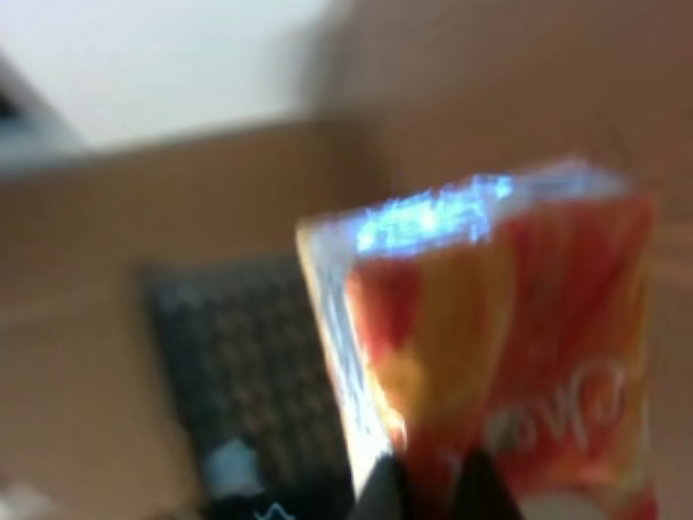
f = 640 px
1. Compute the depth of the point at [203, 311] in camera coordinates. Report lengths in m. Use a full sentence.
The point at [203, 311] sits 0.696 m from the camera.
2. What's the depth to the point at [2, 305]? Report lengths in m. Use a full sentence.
Seen from the camera, the point at [2, 305] lies at a depth of 1.079 m.
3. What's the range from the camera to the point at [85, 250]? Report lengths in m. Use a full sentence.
In camera coordinates, the point at [85, 250] has a depth of 1.106 m.
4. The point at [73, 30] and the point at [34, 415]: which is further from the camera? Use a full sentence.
Depth comparison of the point at [73, 30] and the point at [34, 415]: the farther is the point at [34, 415].
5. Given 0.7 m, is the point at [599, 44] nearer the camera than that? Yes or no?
Yes.
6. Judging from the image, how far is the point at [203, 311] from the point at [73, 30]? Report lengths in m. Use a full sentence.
The direct distance between the point at [203, 311] and the point at [73, 30] works out to 0.322 m.
